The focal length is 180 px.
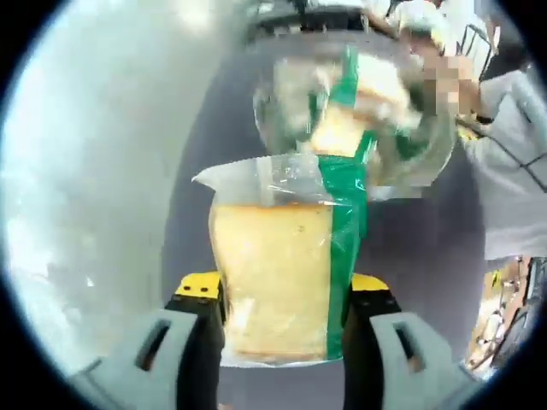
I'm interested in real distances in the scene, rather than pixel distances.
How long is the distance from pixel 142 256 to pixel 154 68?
436 mm

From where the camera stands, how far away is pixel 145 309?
245mm

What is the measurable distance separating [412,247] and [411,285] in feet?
0.21

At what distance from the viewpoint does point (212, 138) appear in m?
0.46

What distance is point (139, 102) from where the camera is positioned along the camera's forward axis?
10.18 inches

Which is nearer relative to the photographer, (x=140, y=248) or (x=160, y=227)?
(x=140, y=248)

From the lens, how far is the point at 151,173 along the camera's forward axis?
318 mm

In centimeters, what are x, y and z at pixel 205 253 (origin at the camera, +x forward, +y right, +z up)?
(33.8, -15.1, -10.9)

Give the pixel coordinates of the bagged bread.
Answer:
[286, 282]

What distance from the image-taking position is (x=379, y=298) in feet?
0.23

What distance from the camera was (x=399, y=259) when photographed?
0.766 feet

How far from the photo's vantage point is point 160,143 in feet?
1.11

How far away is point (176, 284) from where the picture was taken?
33.4 centimetres

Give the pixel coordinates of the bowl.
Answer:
[438, 152]

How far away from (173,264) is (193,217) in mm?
126

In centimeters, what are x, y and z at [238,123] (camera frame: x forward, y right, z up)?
(44.9, -10.8, 20.6)

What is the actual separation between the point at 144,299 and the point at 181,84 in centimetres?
54.6

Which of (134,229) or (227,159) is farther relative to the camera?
(227,159)

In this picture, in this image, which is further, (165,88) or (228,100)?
(228,100)
